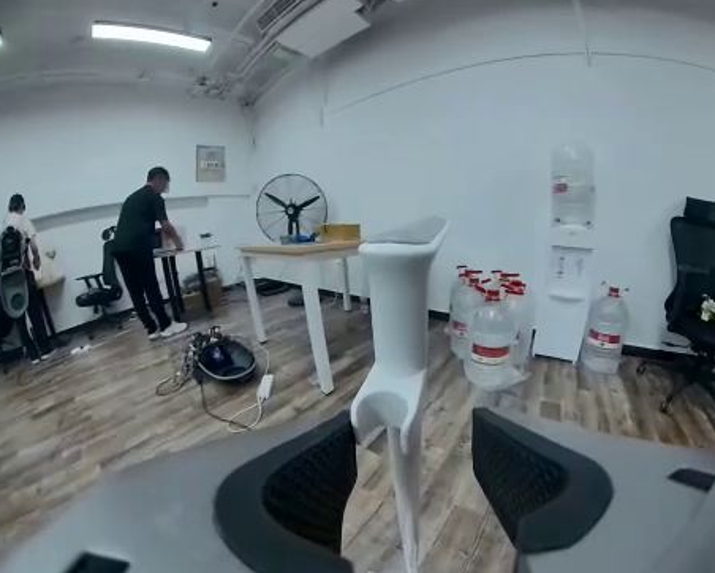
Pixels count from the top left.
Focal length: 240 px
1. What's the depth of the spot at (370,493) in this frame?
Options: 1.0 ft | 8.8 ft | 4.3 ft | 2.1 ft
2.1 ft
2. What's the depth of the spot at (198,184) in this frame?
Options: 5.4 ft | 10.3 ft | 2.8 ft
10.3 ft
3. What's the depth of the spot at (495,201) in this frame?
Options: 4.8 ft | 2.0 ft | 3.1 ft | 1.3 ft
4.8 ft
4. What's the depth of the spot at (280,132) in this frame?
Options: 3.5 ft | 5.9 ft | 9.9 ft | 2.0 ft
9.9 ft
